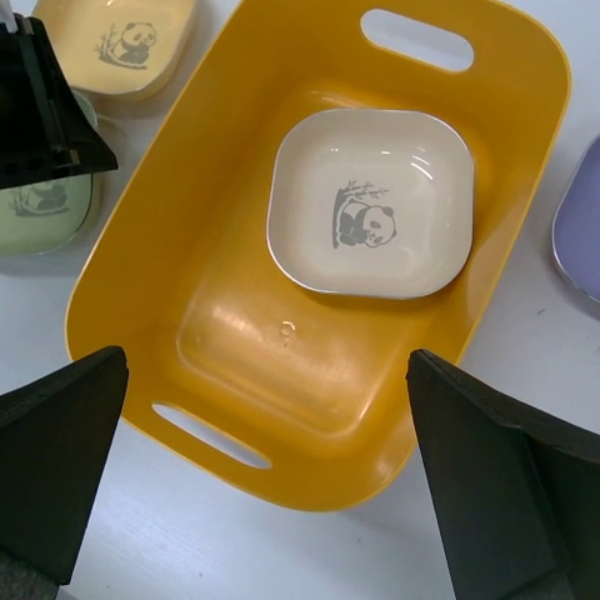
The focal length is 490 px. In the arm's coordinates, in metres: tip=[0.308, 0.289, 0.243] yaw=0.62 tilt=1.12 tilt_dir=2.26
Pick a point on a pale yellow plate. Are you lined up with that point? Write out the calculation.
Pale yellow plate: at (118, 46)
Where the gripper would land if lowered vertically: (319, 395)
Error right in the image ≈ -0.180 m
Error up in the image ≈ 0.314 m
Image right, in the arm's axes = (cos(yaw), sin(yaw)) = (cos(0.62), sin(0.62)) = (0.814, 0.581)
Image up, in the arm's axes = (-sin(yaw), cos(yaw)) = (-0.581, 0.814)
Move = error right × image right + error up × image up = -0.180 × (0.814, 0.581) + 0.314 × (-0.581, 0.814) = (-0.329, 0.151) m
New position = tip + move = (0.308, 0.289) + (-0.329, 0.151) = (-0.021, 0.440) m
Distance to move = √((-0.329)² + 0.151²) = 0.362 m
Lined up (within 0.02 m)? 0.362 ≥ 0.02, so no
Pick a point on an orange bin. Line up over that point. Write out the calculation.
Orange bin: at (290, 369)
Where the gripper would land if lowered vertically: (319, 395)
Error right in the image ≈ -0.021 m
Error up in the image ≈ 0.019 m
Image right, in the arm's axes = (cos(yaw), sin(yaw)) = (cos(0.62), sin(0.62)) = (0.814, 0.581)
Image up, in the arm's axes = (-sin(yaw), cos(yaw)) = (-0.581, 0.814)
Move = error right × image right + error up × image up = -0.021 × (0.814, 0.581) + 0.019 × (-0.581, 0.814) = (-0.028, 0.003) m
New position = tip + move = (0.308, 0.289) + (-0.028, 0.003) = (0.280, 0.292) m
Distance to move = √((-0.028)² + 0.003²) = 0.028 m
Lined up already (within 0.02 m)? 0.028 ≥ 0.02, so no
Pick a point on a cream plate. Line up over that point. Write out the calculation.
Cream plate: at (370, 218)
Where the gripper would land if lowered vertically: (319, 395)
Error right in the image ≈ 0.042 m
Error up in the image ≈ 0.133 m
Image right, in the arm's axes = (cos(yaw), sin(yaw)) = (cos(0.62), sin(0.62)) = (0.814, 0.581)
Image up, in the arm's axes = (-sin(yaw), cos(yaw)) = (-0.581, 0.814)
Move = error right × image right + error up × image up = 0.042 × (0.814, 0.581) + 0.133 × (-0.581, 0.814) = (-0.043, 0.133) m
New position = tip + move = (0.308, 0.289) + (-0.043, 0.133) = (0.265, 0.422) m
Distance to move = √((-0.043)² + 0.133²) = 0.140 m
Lined up already (within 0.02 m)? 0.140 ≥ 0.02, so no
